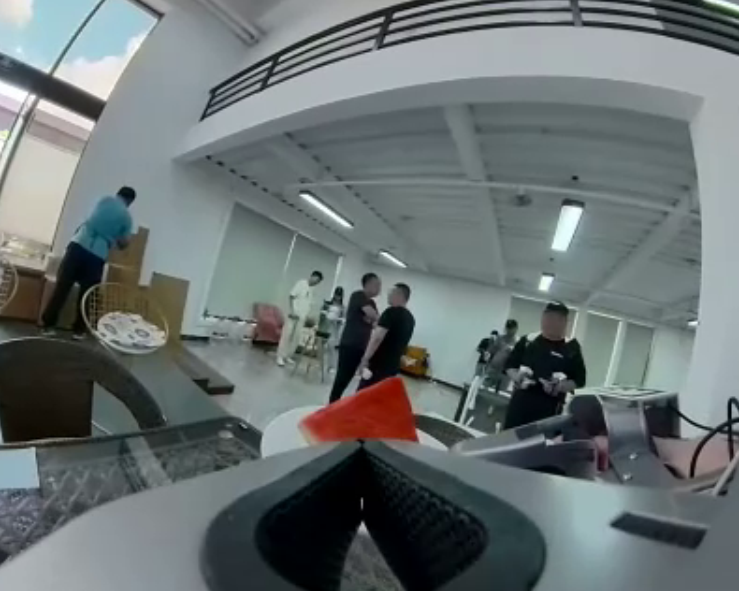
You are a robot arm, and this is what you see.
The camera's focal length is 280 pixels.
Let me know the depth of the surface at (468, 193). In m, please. 2.92 m
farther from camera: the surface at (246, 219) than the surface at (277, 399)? yes
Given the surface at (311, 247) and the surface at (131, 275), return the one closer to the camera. the surface at (131, 275)
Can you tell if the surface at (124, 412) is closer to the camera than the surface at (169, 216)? yes
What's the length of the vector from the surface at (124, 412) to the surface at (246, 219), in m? 3.69 m
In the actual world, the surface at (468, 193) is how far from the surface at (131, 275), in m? 3.94 m
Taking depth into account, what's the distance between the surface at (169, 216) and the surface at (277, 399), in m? 2.82 m
